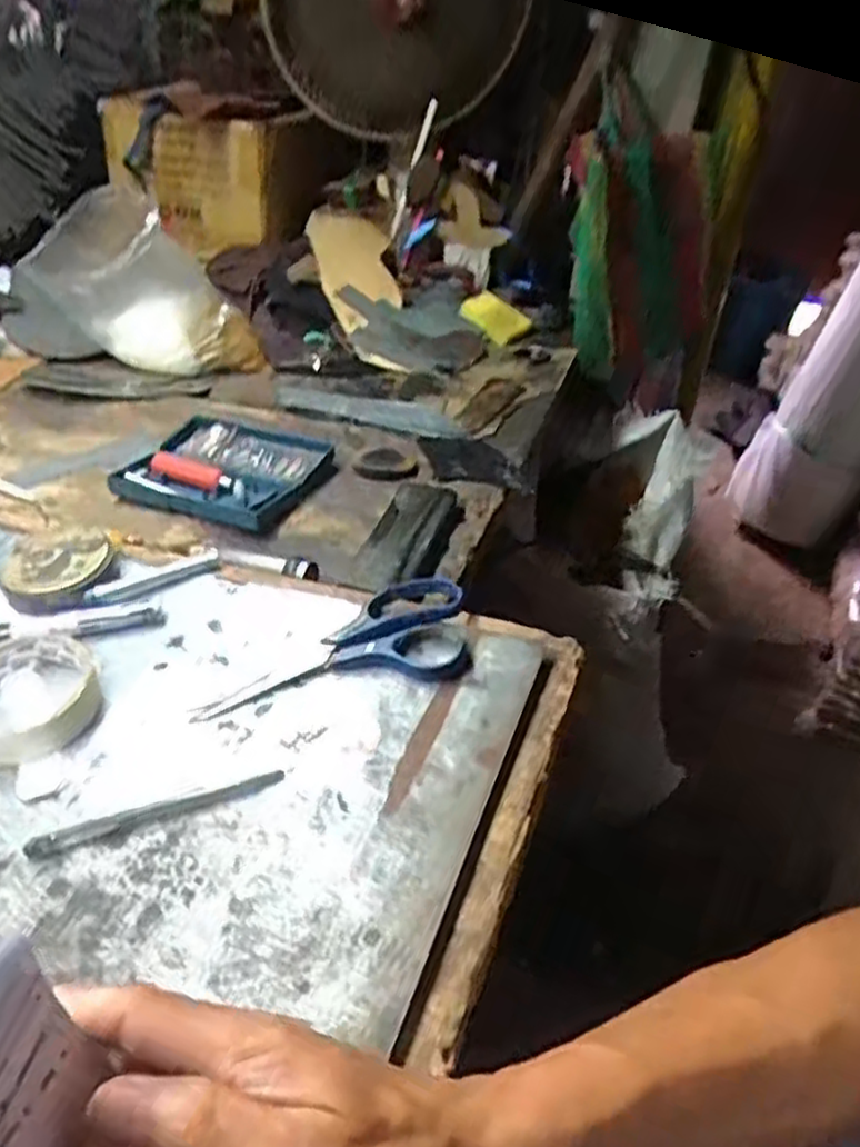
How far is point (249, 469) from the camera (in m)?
0.716
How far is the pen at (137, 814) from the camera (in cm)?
42.8
